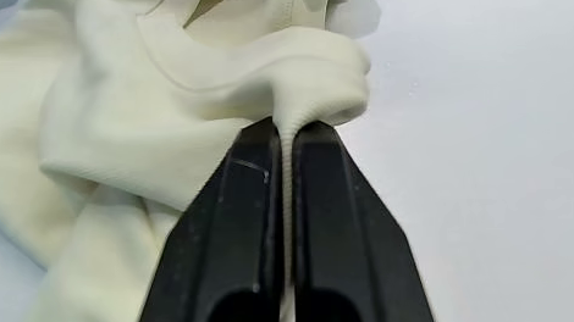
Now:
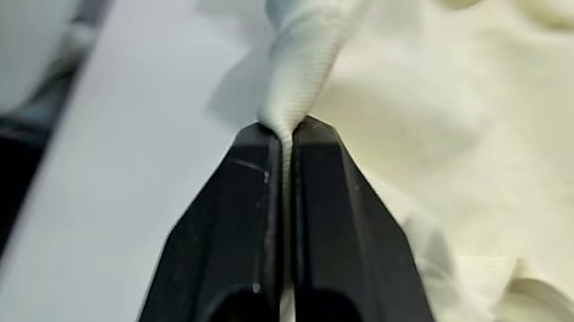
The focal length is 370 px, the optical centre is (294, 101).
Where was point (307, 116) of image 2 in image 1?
on the gripper
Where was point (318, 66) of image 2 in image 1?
moved
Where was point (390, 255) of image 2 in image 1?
on the gripper
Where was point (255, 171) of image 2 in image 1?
on the gripper
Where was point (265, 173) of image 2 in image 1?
on the gripper
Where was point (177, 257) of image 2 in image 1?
on the gripper
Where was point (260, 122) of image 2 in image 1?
on the gripper
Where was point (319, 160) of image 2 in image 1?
on the gripper
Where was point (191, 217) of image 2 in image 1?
on the gripper
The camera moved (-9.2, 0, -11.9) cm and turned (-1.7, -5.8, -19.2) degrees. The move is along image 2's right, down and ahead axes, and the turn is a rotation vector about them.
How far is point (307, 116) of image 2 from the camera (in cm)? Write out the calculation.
In image 1: it moves with the camera, so can't triangulate
Depth ≈ 8.5 cm
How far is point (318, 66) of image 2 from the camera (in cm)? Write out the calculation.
In image 1: it moved, so can't triangulate
Depth ≈ 8.9 cm
